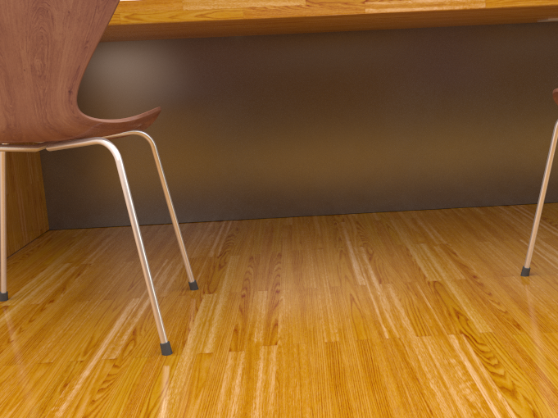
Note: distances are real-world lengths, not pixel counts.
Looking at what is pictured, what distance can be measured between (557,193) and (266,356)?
1419mm

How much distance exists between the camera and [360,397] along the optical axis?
40.2 inches

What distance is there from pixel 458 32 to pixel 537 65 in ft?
0.87

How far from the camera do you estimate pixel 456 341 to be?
1.20 m

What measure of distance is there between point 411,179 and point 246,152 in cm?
52

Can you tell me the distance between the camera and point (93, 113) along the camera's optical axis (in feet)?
7.31

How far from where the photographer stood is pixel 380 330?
1.27 meters

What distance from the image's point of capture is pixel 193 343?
4.16ft

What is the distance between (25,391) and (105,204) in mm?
1202

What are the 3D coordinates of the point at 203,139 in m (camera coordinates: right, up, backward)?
(-0.23, 0.21, -2.24)

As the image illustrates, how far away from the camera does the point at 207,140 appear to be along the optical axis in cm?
224

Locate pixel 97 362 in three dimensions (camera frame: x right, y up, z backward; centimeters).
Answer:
(-30, -25, -121)

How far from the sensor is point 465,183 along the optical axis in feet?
7.38

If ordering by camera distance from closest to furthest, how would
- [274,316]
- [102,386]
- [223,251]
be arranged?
[102,386], [274,316], [223,251]

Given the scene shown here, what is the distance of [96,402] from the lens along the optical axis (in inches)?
42.1

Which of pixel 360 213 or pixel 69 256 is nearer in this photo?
pixel 69 256

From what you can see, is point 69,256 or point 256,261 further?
point 69,256

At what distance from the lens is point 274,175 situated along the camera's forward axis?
7.40ft

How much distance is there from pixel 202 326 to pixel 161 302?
0.19m

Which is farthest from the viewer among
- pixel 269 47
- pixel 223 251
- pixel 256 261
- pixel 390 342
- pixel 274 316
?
pixel 269 47

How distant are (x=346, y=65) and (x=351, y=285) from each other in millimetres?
880

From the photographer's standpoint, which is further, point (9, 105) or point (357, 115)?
point (357, 115)

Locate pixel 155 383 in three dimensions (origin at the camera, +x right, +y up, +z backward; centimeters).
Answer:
(-19, -27, -112)
